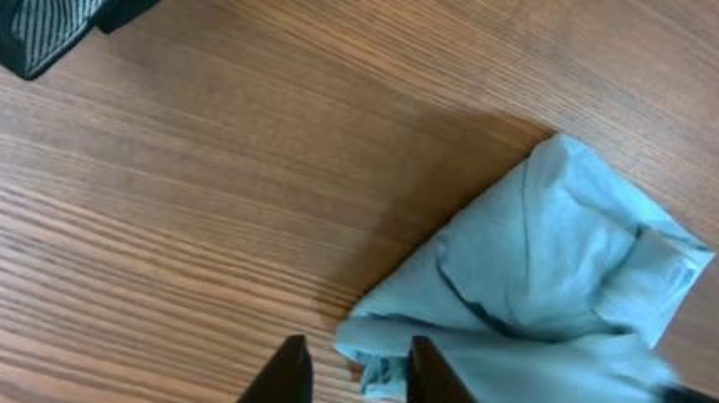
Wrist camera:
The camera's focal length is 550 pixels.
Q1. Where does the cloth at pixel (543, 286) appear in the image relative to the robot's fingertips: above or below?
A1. The cloth at pixel (543, 286) appears above the robot's fingertips in the image.

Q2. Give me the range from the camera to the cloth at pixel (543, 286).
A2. I'd say 30.8 cm.

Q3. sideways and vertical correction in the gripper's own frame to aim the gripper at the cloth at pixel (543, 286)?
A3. Go 10.1 cm to the right and 12.2 cm down.

